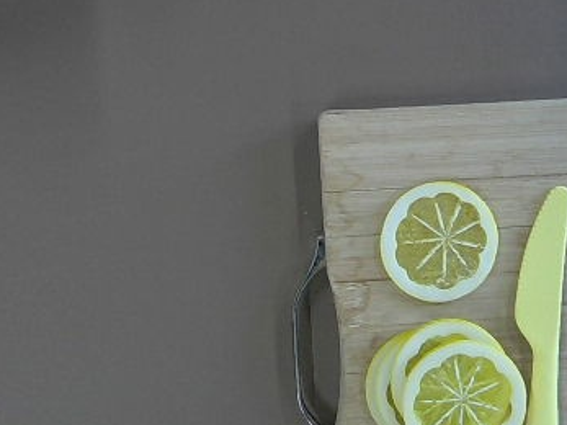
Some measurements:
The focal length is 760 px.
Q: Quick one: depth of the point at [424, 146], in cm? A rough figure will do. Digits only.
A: 36
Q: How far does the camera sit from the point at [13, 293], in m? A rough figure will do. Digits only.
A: 0.38
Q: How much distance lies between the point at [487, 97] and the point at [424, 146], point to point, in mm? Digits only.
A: 46
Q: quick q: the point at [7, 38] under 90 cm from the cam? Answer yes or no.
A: Yes.
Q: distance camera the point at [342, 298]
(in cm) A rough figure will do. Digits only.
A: 37
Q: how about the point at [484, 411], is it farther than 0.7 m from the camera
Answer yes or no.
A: No.
